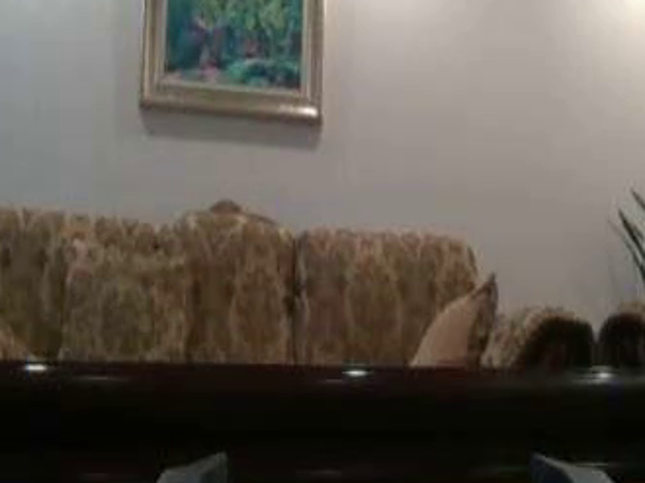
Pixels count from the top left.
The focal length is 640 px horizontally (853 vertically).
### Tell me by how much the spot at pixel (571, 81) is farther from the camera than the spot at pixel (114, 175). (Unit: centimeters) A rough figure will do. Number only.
42

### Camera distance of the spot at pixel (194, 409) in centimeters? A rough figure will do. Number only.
64

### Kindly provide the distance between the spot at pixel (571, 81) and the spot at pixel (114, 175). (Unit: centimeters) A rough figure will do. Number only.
218

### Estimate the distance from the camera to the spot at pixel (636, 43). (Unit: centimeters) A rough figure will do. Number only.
320

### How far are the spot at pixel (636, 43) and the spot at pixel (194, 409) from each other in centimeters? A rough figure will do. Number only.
322

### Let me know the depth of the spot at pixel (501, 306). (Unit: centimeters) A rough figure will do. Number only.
290

